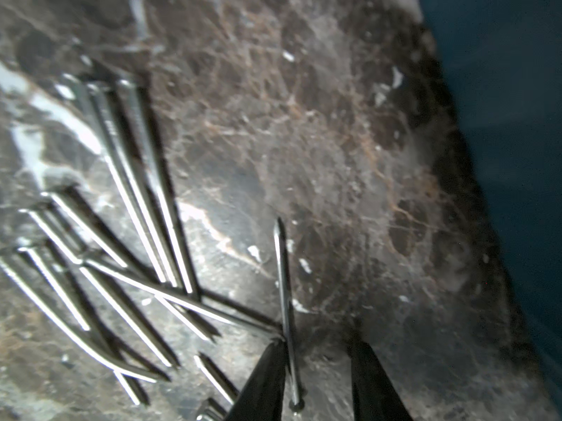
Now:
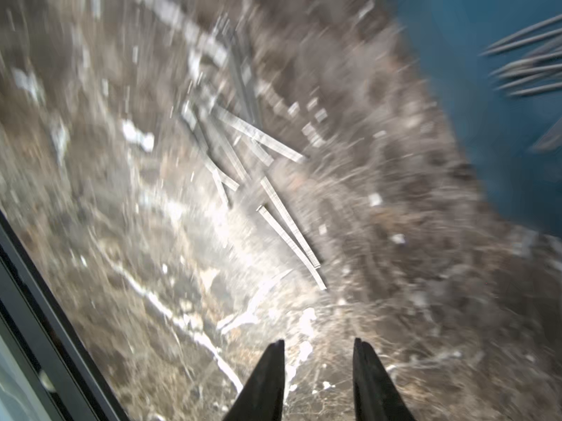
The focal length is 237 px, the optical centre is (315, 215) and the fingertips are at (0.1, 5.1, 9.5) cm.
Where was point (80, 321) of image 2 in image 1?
out of view
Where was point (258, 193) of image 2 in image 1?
[196, 383]
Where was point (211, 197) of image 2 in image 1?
[107, 389]
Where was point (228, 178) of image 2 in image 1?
[133, 367]
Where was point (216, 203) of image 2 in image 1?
[119, 397]
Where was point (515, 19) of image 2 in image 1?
out of view
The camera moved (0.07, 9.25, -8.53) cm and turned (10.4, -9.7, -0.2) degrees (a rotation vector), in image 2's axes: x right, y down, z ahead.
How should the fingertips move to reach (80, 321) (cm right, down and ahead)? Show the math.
Match in image 1: out of view, so can't triangulate
Estimated depth ≈ 19.4 cm
Right of the camera ≈ -19.4 cm
Down from the camera ≈ 8.1 cm
From the fingertips = (right, down, depth) − fingertips = (-19.4, 8.1, 19.4) − (0.1, 5.1, 9.5) = (-19.5, 3.0, 9.9) cm
Is that point where the fingertips would close? no
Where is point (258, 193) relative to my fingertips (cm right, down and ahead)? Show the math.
Match in image 1: (196, 383)
Lens distortion: small
With the camera's turn undone = (196, 383) rotated by (-10.4, 9.7, 0.2) degrees = (228, 441)
Shift in y = 441 − 193 = 248 px
Pixels from centre = 441 − 215 = 226 px
Depth = (focal length × move down − pixels from centre × move ahead) / shift = (237 × 9.25 − 226 × (-8.53)) / 248 = (2192.25 − (-1927.78)) / 248 = 4120.03 / 248 = 16.6 cm
Right of the camera = (x − centre x) × depth / focal length = (258 − 315) × 16.6 / 237 = -4.0 cm
Down from the camera = (y − centre y) × depth / focal length = (193 − 215) × 16.6 / 237 = -1.5 cm
From the fingertips = (right, down, depth) − fingertips = (-4.0, -1.5, 16.6) − (0.1, 5.1, 9.5) = (-4.1, -6.6, 7.1) cm
Is that point where the fingertips would close? no
